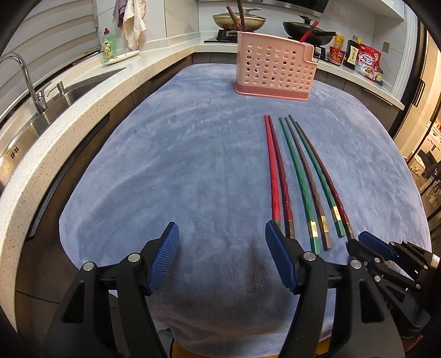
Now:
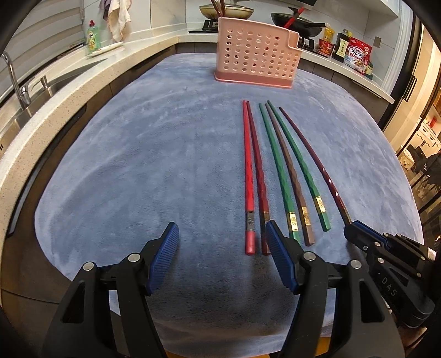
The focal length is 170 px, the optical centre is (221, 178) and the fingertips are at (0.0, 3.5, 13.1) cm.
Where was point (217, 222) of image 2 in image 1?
[248, 230]
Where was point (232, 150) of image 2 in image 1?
[258, 164]
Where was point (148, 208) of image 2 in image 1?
[184, 217]
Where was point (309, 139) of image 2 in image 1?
[326, 152]
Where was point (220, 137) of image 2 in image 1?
[246, 151]
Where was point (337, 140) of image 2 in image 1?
[352, 152]
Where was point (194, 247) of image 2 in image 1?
[228, 252]
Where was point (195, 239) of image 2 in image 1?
[228, 245]
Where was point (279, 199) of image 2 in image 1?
[301, 209]
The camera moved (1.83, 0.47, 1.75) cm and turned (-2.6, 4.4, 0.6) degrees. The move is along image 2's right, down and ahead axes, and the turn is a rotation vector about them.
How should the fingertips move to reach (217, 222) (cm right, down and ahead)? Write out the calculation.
In image 1: (248, 230)
Lens distortion: too large to triangulate
Depth by eye ≈ 14.7 cm
Right of the camera = (x − centre x) × depth ÷ focal length = (217 − 221) × 14.7 ÷ 170 = -0.3 cm
Down from the camera = (y − centre y) × depth ÷ focal length = (222 − 178) × 14.7 ÷ 170 = 3.8 cm
From the fingertips = (right, down, depth) − fingertips = (-0.3, 3.8, 14.7) − (0.0, 3.5, 13.1) = (-0.3, 0.3, 1.6) cm
Between the fingers? maybe
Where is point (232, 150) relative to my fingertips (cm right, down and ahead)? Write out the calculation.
In image 1: (258, 164)
Lens distortion: too large to triangulate
Depth by eye ≈ 19.9 cm
Right of the camera = (x − centre x) × depth ÷ focal length = (232 − 221) × 19.9 ÷ 170 = 1.3 cm
Down from the camera = (y − centre y) × depth ÷ focal length = (150 − 178) × 19.9 ÷ 170 = -3.3 cm
From the fingertips = (right, down, depth) − fingertips = (1.3, -3.3, 19.9) − (0.0, 3.5, 13.1) = (1.3, -6.8, 6.8) cm
Between the fingers? no
